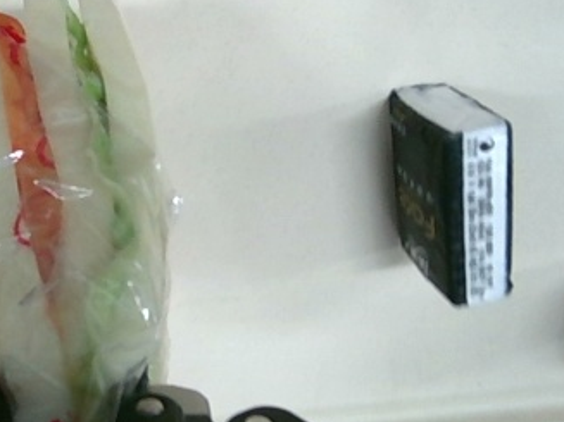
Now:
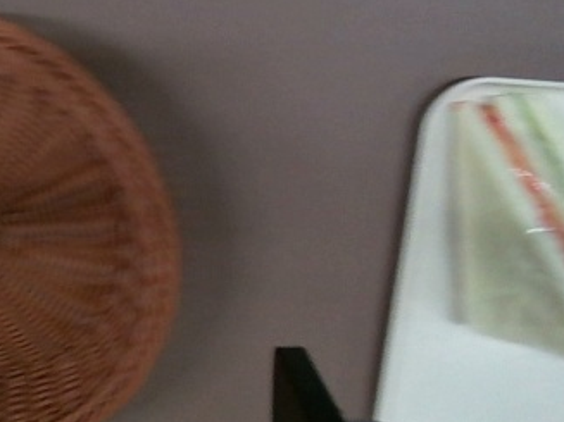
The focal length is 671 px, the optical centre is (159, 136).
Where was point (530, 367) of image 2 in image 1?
[193, 317]
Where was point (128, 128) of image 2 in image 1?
out of view
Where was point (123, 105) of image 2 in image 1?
out of view
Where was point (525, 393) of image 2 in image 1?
[194, 351]
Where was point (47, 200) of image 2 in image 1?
out of view
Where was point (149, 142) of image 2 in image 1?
out of view
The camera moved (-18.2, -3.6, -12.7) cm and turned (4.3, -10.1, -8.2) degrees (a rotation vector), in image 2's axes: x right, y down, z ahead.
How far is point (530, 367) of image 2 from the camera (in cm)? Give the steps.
Same point in image 1: (193, 317)
Lens distortion: small
With the camera's turn undone = (193, 317) rotated by (-4.3, 10.1, 8.2) degrees = (284, 389)
Shift in x = 284 - 530 = -246 px
Pixels from centre = 284 - 159 = 125 px
Depth = (focal length * move right - pixels from centre * move ahead) / shift = (671 * (-18.2) - 125 * (-12.7)) / (-246) = (-12212.2 - (-1587.5)) / (-246) = -10624.7 / (-246) = 43.2 cm
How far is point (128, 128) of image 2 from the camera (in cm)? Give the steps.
Same point in image 1: out of view, so can't triangulate
Depth ≈ 36.7 cm
